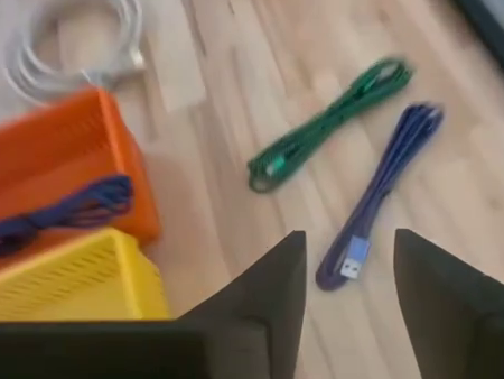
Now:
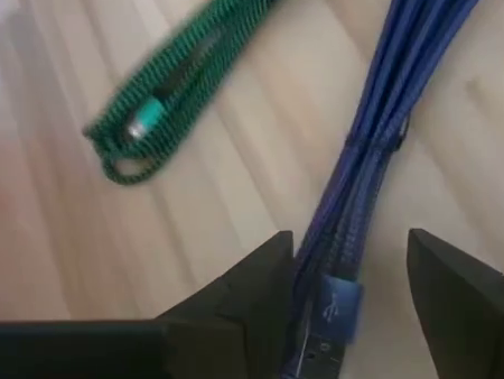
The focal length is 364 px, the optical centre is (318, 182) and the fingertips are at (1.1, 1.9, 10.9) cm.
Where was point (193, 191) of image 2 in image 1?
[291, 201]
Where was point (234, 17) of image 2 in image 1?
[324, 128]
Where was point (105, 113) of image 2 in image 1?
[258, 159]
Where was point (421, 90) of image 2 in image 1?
[400, 174]
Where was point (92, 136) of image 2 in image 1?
[250, 168]
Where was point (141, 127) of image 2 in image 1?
[272, 168]
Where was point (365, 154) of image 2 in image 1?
[374, 195]
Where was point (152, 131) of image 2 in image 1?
[277, 171]
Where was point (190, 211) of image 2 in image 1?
[290, 210]
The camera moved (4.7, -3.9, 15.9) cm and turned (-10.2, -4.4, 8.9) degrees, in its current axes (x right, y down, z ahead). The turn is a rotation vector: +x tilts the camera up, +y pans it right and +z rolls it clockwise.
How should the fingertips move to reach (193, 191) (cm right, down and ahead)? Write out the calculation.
In image 1: (291, 201)
Lens distortion: small
With the camera's turn undone = (291, 201) rotated by (10.2, 4.4, -8.9) degrees = (317, 138)
Disparity in x = 317 - 193 = 124 px
Pixels from centre = 317 - 318 = -1 px
Depth = (focal length · move right - pixels from centre · move ahead) / disparity = (364 · 4.7 - (-1) · 15.9) / 124 = (1710.8 - (-15.9)) / 124 = 1726.7 / 124 = 13.9 cm
Right of the camera = (x - centre x) · depth / focal length = (193 - 318) · 13.9 / 364 = -4.8 cm
Down from the camera = (y - centre y) · depth / focal length = (191 - 182) · 13.9 / 364 = 0.3 cm
From the fingertips = (right, down, depth) - fingertips = (-4.8, 0.3, 13.9) - (1.1, 1.9, 10.9) = (-5.9, -1.6, 3.0) cm
Is that point where the fingertips would close? no
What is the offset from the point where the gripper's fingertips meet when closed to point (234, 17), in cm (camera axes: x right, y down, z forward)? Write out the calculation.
In image 1: (324, 128)
Lens distortion: small
With the camera's turn undone = (324, 128) rotated by (10.2, 4.4, -8.9) degrees = (339, 57)
Disparity in x = 339 - 234 = 105 px
Pixels from centre = 339 - 318 = 21 px
Depth = (focal length · move right - pixels from centre · move ahead) / disparity = (364 · 4.7 - 21 · 15.9) / 105 = (1710.8 - 333.9) / 105 = 1376.9 / 105 = 13.1 cm
Right of the camera = (x - centre x) · depth / focal length = (234 - 318) · 13.1 / 364 = -3.0 cm
Down from the camera = (y - centre y) · depth / focal length = (17 - 182) · 13.1 / 364 = -5.9 cm
From the fingertips = (right, down, depth) - fingertips = (-3.0, -5.9, 13.1) - (1.1, 1.9, 10.9) = (-4.1, -7.8, 2.2) cm
Is that point where the fingertips would close? no
